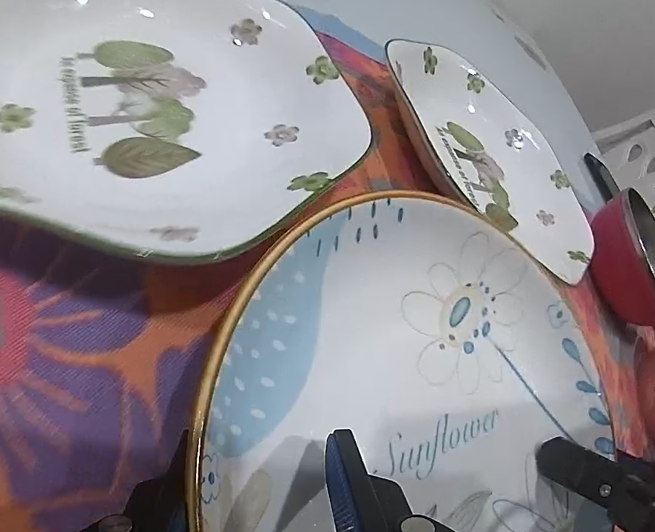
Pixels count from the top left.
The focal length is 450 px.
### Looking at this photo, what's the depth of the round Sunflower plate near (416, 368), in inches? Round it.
6in

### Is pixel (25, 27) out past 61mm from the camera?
yes

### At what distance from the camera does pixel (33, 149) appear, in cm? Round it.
13cm

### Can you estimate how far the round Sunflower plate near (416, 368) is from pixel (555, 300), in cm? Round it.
8cm

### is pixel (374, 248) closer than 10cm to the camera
no

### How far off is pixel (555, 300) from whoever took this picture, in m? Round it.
0.19m

